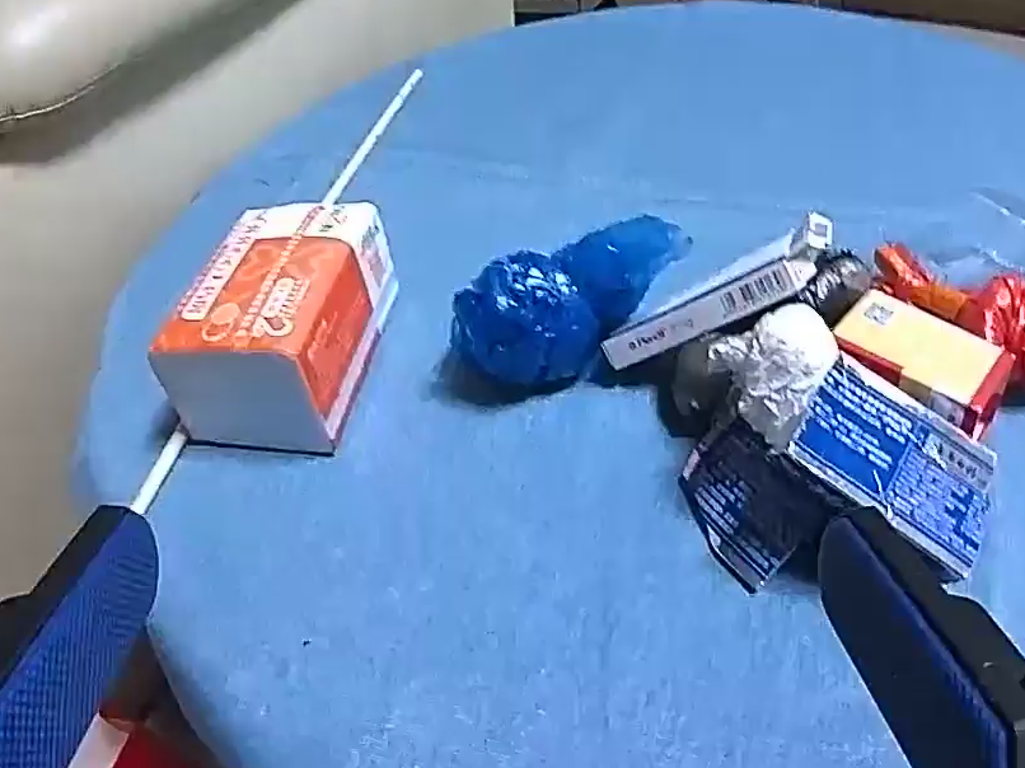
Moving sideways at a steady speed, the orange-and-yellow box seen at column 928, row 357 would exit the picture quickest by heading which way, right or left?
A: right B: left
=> A: right
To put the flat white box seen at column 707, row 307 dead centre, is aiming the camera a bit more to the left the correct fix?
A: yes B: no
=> B: no
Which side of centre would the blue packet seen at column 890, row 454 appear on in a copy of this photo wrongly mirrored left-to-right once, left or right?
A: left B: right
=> A: left
